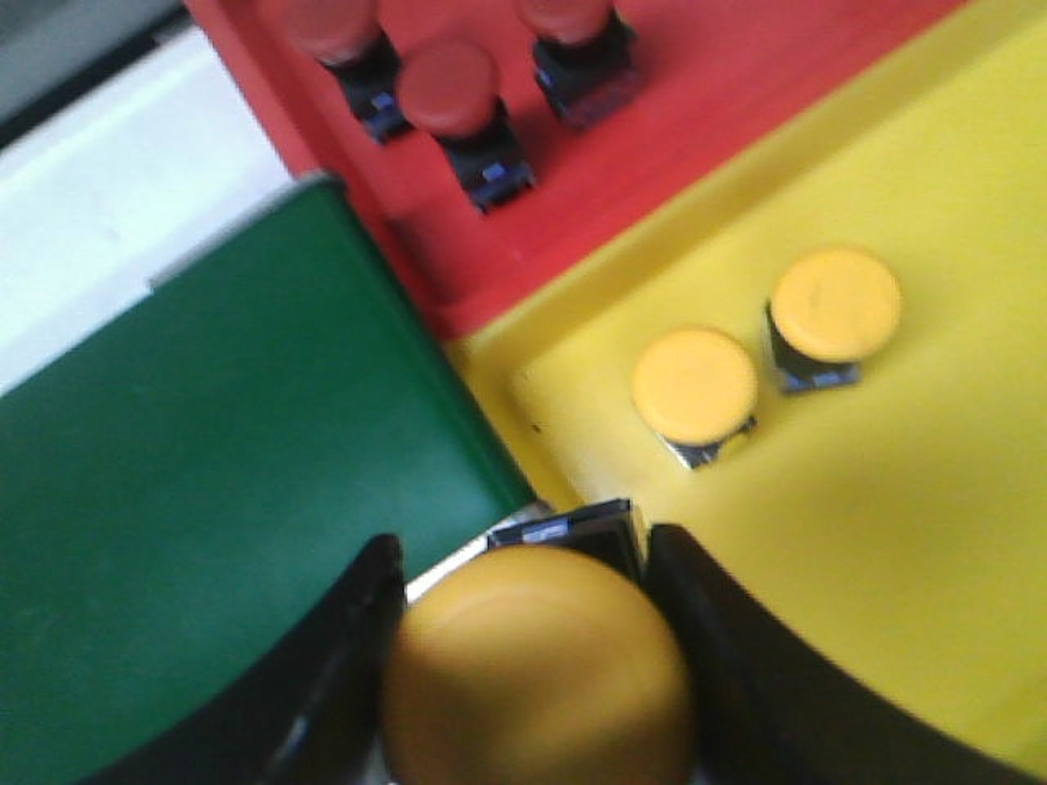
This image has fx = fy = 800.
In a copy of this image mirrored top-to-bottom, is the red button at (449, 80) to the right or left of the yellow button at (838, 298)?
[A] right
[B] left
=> B
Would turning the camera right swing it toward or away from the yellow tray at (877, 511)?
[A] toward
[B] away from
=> A
